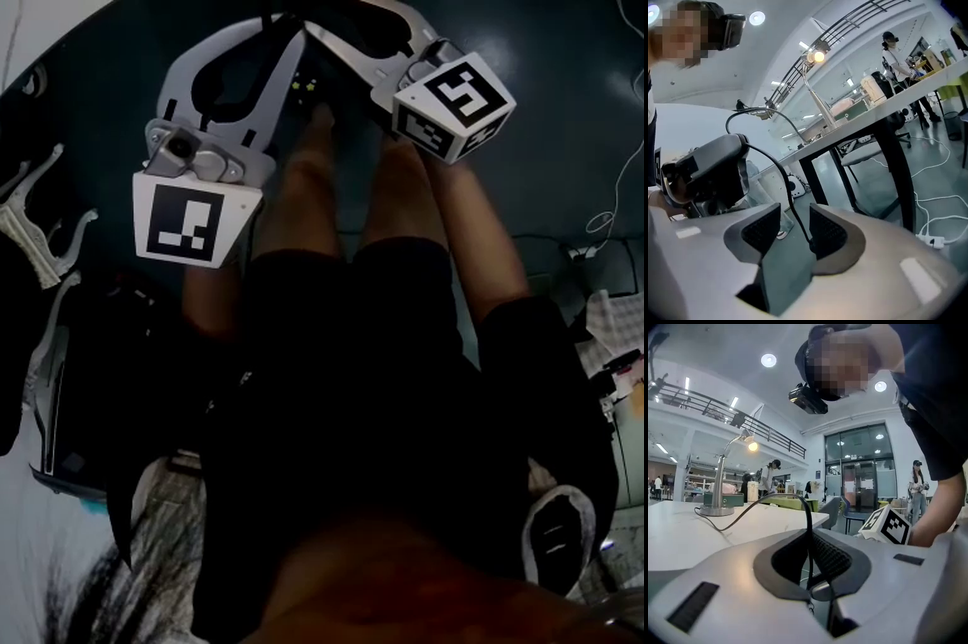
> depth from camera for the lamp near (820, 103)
The lamp near (820, 103) sits about 41.5 centimeters away.
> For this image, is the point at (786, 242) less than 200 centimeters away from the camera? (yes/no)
Yes.
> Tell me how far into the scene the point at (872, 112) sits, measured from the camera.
Around 9.1 centimeters.
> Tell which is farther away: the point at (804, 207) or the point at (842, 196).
My answer is the point at (804, 207).
